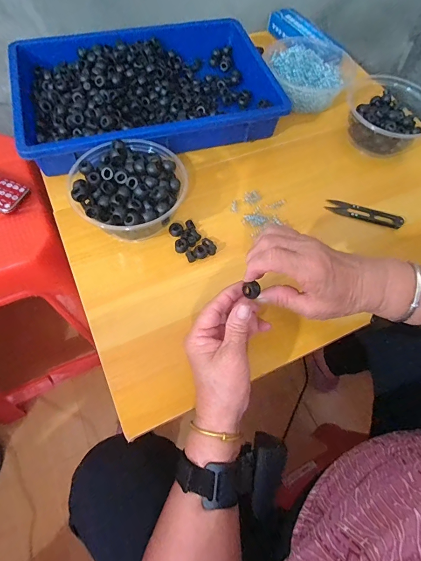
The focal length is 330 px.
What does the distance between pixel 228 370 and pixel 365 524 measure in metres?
0.14

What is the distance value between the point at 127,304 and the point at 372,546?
0.980 ft

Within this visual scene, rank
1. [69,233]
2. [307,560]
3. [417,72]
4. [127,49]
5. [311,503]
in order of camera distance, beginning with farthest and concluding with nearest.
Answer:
[417,72], [127,49], [69,233], [311,503], [307,560]

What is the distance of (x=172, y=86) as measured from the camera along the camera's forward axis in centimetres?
53.3

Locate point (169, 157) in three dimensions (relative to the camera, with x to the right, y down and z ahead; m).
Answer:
(-0.049, -0.151, 0.410)

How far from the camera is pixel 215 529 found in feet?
0.91

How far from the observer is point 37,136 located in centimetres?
45.5

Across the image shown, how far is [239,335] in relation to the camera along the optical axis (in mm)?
302

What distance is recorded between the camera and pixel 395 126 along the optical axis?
1.596 ft

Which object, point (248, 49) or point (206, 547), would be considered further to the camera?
point (248, 49)

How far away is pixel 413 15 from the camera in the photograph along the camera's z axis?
795 millimetres

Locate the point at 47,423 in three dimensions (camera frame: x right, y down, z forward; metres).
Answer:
(-0.368, 0.324, 0.759)

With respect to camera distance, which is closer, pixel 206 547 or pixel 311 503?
pixel 206 547

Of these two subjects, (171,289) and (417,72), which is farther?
(417,72)

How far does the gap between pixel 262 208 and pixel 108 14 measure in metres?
0.41

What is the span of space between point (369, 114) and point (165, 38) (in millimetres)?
350

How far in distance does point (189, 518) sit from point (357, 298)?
0.23 m

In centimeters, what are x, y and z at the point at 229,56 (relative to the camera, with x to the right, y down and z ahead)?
(3.3, -39.3, 58.8)

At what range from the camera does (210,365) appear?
0.969 feet

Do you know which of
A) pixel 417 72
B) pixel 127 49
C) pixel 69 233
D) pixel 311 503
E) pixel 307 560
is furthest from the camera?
pixel 417 72

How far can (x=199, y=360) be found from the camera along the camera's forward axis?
301 mm

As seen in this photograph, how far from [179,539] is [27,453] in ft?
2.08

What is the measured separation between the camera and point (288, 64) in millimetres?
547
